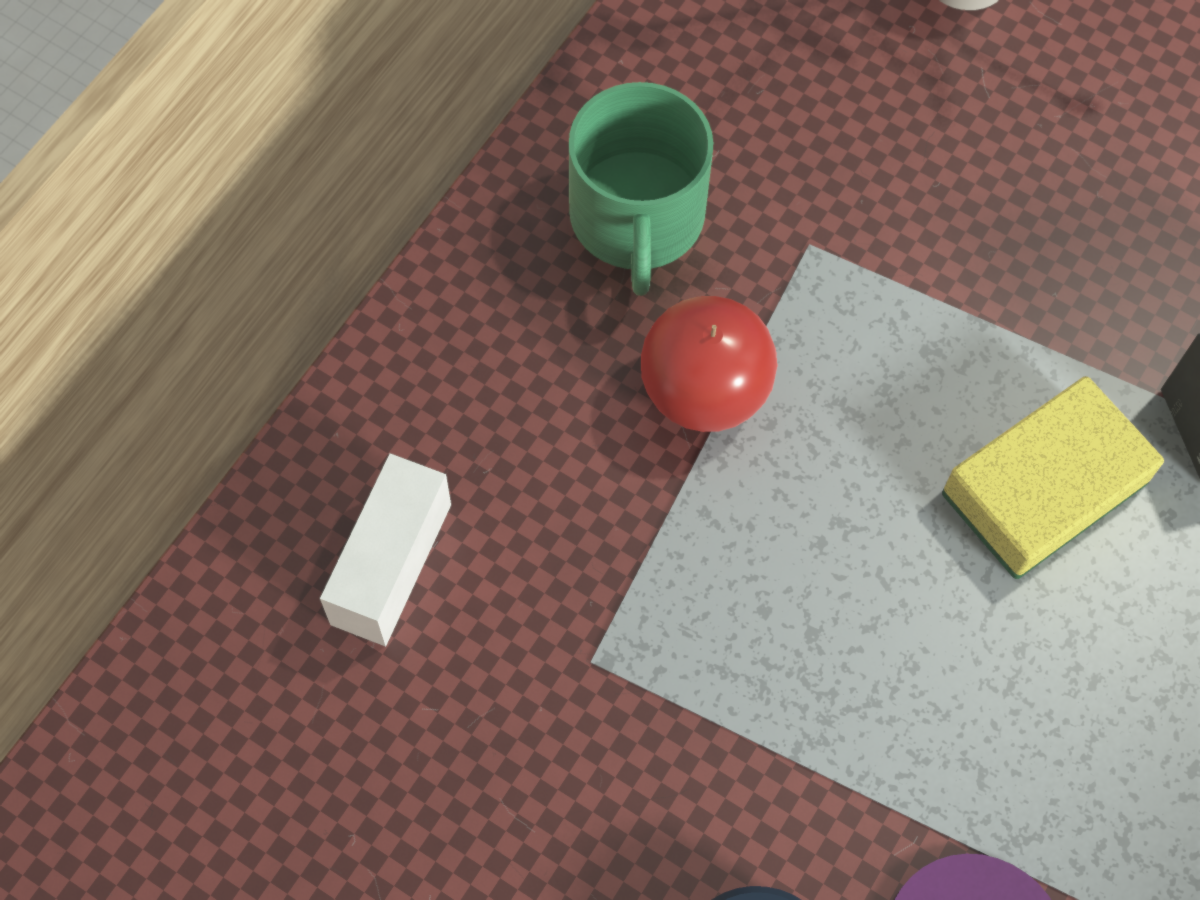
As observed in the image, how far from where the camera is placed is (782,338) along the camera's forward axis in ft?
3.640

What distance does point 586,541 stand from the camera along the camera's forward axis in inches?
41.66

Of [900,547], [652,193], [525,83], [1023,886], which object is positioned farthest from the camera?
[525,83]

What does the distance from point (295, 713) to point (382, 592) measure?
0.284 feet

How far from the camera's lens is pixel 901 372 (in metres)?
1.101

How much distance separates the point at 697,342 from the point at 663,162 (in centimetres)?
17.5

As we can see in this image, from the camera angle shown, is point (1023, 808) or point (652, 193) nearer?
point (1023, 808)

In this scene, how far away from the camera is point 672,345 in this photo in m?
1.032

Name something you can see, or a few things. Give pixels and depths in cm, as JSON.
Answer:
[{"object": "mug", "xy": [639, 164], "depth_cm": 115.4}]

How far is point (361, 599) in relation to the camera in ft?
3.264

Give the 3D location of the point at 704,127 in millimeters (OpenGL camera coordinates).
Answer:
(61, 189, -1082)

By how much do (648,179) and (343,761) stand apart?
1.325ft

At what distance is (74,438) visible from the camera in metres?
1.214

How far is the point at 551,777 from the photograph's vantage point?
1004 mm

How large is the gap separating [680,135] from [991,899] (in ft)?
1.571

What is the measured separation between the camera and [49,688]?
54.59 inches

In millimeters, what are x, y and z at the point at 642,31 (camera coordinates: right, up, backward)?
(28, 271, -1199)

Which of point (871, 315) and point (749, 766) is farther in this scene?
point (871, 315)
